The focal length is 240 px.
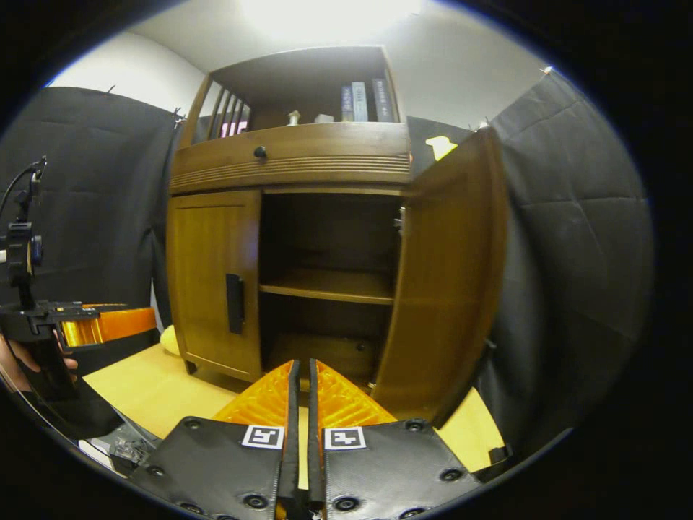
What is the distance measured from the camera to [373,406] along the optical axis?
8.1cm

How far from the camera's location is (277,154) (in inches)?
15.72

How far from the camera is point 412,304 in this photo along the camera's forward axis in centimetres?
32.6

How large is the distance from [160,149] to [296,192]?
1.040 m

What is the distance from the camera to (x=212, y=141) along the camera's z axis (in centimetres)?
40.3

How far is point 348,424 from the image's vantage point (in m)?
0.068

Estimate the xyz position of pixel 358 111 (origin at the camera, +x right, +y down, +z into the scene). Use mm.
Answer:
(50, -432, 483)

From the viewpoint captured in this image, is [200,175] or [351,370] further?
[351,370]

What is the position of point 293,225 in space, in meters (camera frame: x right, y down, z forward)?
(-0.178, -0.133, 0.761)

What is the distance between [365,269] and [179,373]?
720 mm

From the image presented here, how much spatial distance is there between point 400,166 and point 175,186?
50.2 cm

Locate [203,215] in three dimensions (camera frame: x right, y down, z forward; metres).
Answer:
(-0.306, -0.114, 0.423)

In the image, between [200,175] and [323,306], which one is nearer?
[200,175]

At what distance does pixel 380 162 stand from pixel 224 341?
551mm

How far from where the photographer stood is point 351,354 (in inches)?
26.58

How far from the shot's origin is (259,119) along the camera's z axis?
2.318 ft

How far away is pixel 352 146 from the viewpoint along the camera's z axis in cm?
38.6

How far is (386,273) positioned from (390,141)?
42.8 cm

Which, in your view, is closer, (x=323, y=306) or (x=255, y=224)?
(x=255, y=224)

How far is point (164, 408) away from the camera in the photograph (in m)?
0.322

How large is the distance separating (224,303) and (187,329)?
0.561 ft
